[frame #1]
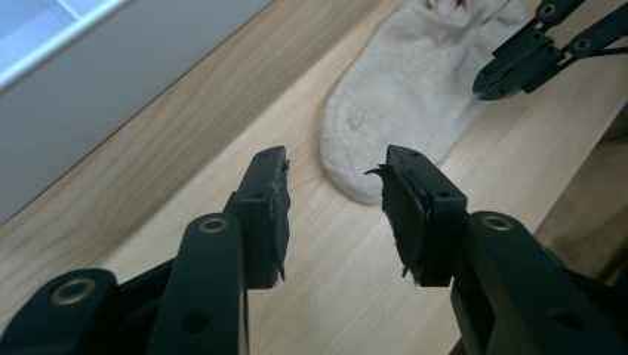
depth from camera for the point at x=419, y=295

Close to 18.6 cm.

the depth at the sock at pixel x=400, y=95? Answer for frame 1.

Roughly 20.2 cm.

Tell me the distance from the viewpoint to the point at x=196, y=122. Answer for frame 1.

17.6 cm, roughly.

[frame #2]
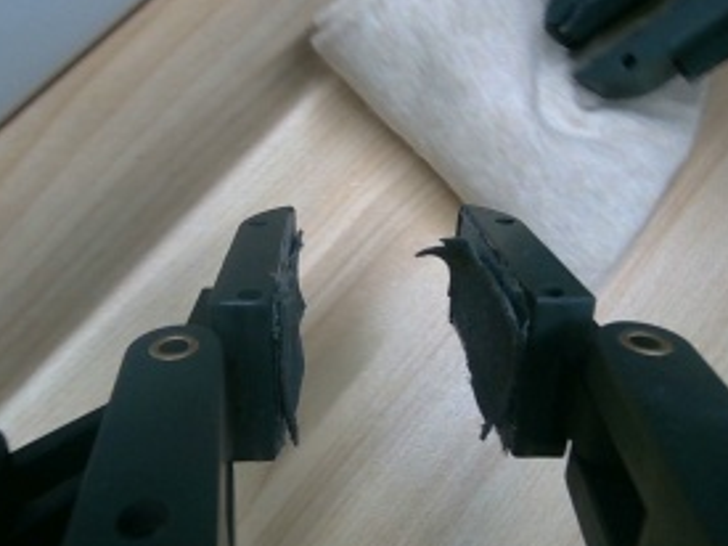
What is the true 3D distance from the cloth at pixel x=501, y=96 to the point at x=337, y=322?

Looks like 6.3 cm.

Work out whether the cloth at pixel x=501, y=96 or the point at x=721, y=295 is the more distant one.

The point at x=721, y=295.

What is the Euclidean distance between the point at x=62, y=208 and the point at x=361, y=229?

I'd say 6.9 cm.

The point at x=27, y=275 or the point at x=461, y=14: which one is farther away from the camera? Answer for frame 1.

That would be the point at x=461, y=14.

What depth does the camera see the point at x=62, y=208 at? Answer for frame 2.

It's about 12.7 cm away.

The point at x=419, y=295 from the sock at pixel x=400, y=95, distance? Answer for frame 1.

That's roughly 12.2 cm.

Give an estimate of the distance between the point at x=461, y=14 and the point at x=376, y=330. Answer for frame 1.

That's roughly 20.0 cm.

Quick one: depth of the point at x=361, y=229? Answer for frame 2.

The camera is 14.0 cm from the point at x=361, y=229.

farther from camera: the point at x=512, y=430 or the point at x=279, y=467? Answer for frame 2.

The point at x=279, y=467 is deeper.

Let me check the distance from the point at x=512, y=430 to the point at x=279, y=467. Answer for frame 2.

5.9 cm

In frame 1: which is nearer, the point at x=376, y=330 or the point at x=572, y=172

The point at x=376, y=330 is closer to the camera.

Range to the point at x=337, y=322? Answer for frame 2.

The camera is 13.4 cm from the point at x=337, y=322.

